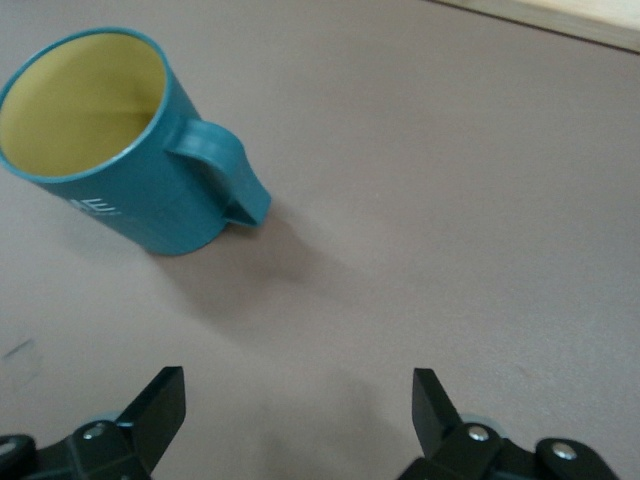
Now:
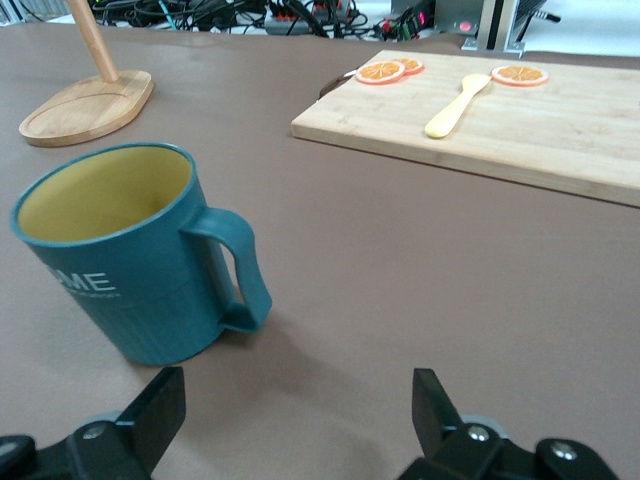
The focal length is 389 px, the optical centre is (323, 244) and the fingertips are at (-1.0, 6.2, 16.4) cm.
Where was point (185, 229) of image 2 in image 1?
[170, 149]
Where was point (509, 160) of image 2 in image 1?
[551, 3]
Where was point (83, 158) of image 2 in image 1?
[43, 53]
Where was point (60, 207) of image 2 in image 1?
[39, 115]
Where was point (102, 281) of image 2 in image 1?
[101, 204]
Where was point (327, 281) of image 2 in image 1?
[328, 166]
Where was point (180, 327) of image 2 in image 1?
[186, 228]
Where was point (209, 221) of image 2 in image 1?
[193, 138]
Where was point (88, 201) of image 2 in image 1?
[66, 101]
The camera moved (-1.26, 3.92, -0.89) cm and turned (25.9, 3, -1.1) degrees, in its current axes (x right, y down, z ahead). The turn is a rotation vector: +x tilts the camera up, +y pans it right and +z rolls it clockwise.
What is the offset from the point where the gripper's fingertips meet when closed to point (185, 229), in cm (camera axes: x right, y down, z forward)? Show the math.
Same point in image 1: (170, 149)
Lens distortion: small
Corrected for the turn = (170, 149) rotated by (-25.9, -3, 1.1) degrees = (147, 325)
Disparity in y = 325 - 229 = 96 px
Pixels from centre = 325 - 244 = 81 px
Depth = (focal length · move down - pixels from centre · move ahead) / disparity = (389 · 3.92 - 81 · (-0.89)) / 96 = (1524.88 - (-72.09)) / 96 = 1596.97 / 96 = 16.6 cm
Right of the camera = (x - centre x) · depth / focal length = (185 - 323) · 16.6 / 389 = -5.9 cm
Down from the camera = (y - centre y) · depth / focal length = (229 - 244) · 16.6 / 389 = -0.6 cm
Offset = (right, down, depth) - fingertips = (-5.9, -0.6, 16.6) - (-1.0, 6.2, 16.4) = (-4.9, -6.8, 0.2) cm
Is that point where the fingertips would close? no
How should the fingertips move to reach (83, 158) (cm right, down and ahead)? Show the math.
Same point in image 1: (43, 53)
Lens distortion: small
Corrected for the turn = (43, 53) rotated by (-25.9, -3, 1.1) degrees = (45, 234)
Disparity in y = 234 - 158 = 76 px
Pixels from centre = 234 - 244 = -10 px
Depth = (focal length · move down - pixels from centre · move ahead) / disparity = (389 · 3.92 - (-10) · (-0.89)) / 76 = (1524.88 - 8.9) / 76 = 1515.98 / 76 = 19.9 cm
Right of the camera = (x - centre x) · depth / focal length = (83 - 323) · 19.9 / 389 = -12.3 cm
Down from the camera = (y - centre y) · depth / focal length = (158 - 244) · 19.9 / 389 = -4.4 cm
Offset = (right, down, depth) - fingertips = (-12.3, -4.4, 19.9) - (-1.0, 6.2, 16.4) = (-11.3, -10.6, 3.5) cm
Is that point where the fingertips would close? no
